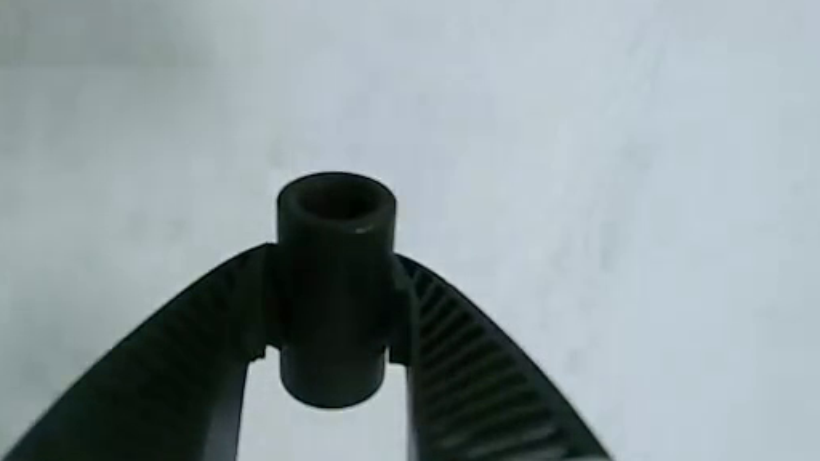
### In this image, is the upright black sleeve narrower than 10 millimetres?
a) Yes
b) No
b

### How long is the upright black sleeve at its longest point?
a) 30 millimetres
b) 43 millimetres
b

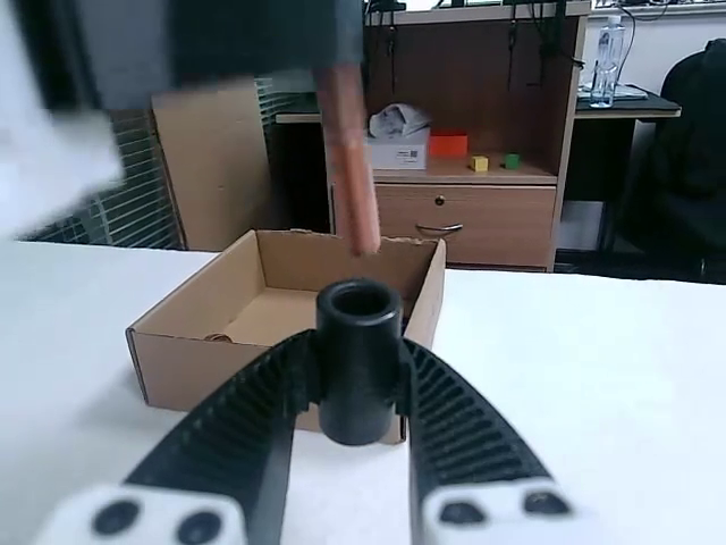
### How long is the black sleeve at its longest point?
a) 25 millimetres
b) 75 millimetres
c) 131 millimetres
d) 43 millimetres
d

